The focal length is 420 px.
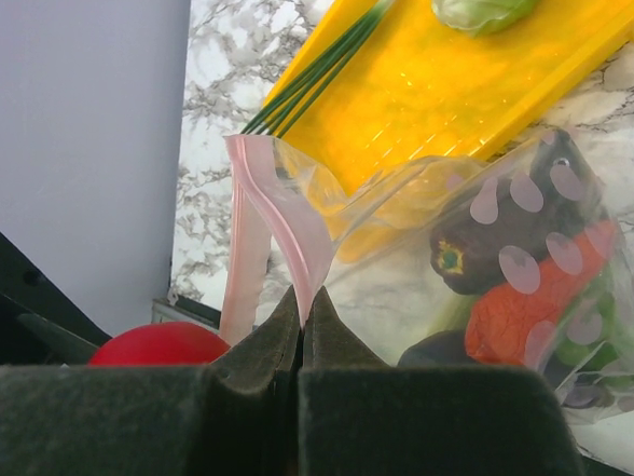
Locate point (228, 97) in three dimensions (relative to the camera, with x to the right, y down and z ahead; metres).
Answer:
(-0.146, -0.231, 0.699)

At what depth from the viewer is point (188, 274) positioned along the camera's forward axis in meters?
0.78

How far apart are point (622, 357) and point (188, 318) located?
0.67 metres

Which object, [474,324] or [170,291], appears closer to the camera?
[474,324]

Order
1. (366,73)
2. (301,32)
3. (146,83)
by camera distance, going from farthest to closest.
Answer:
(146,83)
(301,32)
(366,73)

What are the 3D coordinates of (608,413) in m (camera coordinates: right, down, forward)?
(0.231, 0.139, 0.327)

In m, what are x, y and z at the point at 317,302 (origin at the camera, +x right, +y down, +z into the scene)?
(0.000, 0.019, 0.123)

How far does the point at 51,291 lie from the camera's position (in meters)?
0.20

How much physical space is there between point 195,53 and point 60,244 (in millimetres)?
410

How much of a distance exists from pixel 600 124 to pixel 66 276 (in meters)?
0.79

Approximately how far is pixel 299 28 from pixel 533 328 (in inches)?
20.20

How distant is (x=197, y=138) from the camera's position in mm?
760

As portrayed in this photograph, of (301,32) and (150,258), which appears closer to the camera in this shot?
(301,32)

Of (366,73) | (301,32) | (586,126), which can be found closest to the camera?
(586,126)

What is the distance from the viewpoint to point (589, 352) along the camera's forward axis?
268mm

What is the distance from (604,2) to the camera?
0.34 m

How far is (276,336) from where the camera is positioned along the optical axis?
3.79 inches

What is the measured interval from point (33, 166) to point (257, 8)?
1.434ft

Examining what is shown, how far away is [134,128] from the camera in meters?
0.79

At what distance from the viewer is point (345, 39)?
1.575 ft

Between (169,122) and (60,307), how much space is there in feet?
2.34

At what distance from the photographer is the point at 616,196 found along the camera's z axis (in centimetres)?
33.4

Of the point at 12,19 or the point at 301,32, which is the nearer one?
the point at 301,32
